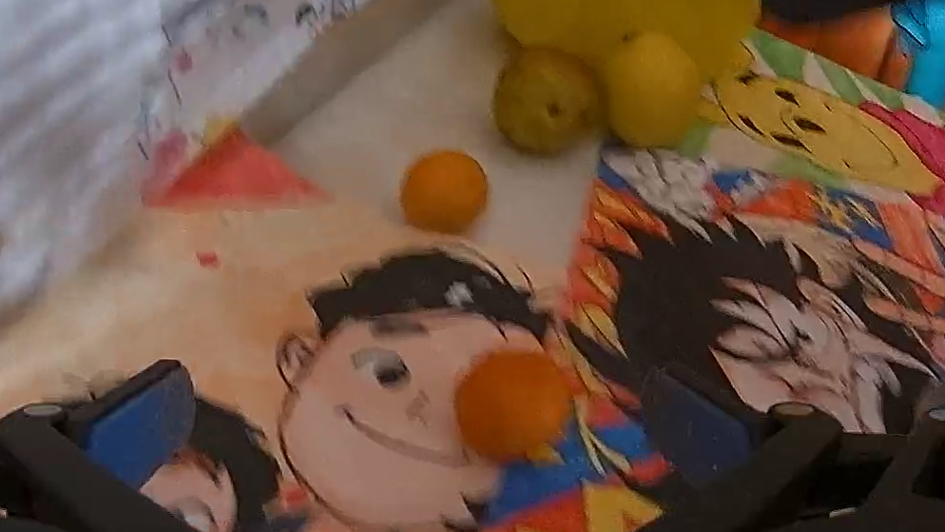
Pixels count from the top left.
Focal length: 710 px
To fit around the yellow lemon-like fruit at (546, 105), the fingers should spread fifty millimetres.
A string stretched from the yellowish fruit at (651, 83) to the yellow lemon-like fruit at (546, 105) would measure sixty-one millimetres.
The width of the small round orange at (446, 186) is thirty-three millimetres.
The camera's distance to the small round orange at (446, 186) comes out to two hundred sixty-three millimetres.
